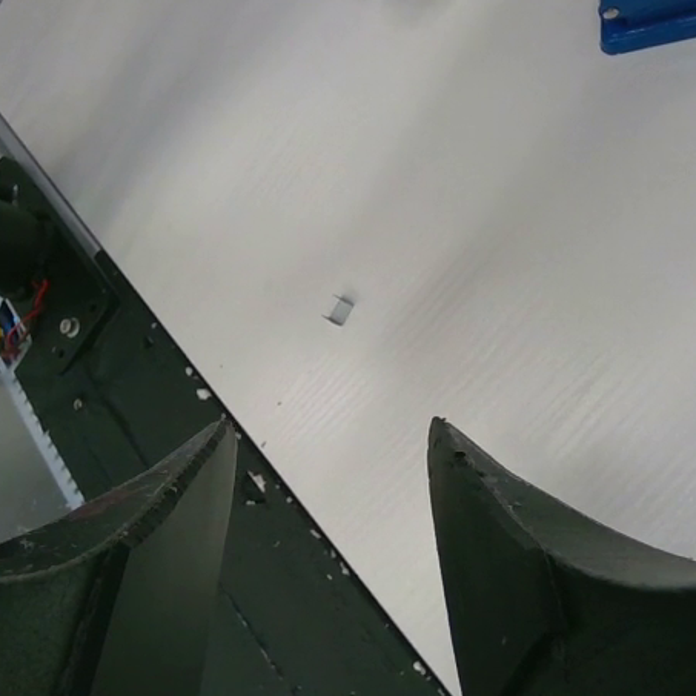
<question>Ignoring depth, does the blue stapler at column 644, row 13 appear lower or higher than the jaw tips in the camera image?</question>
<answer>higher</answer>
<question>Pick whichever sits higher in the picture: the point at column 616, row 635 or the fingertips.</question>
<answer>the fingertips</answer>
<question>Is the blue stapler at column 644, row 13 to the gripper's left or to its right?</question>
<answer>right</answer>
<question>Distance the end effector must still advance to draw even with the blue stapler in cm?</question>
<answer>approximately 18.6 cm</answer>
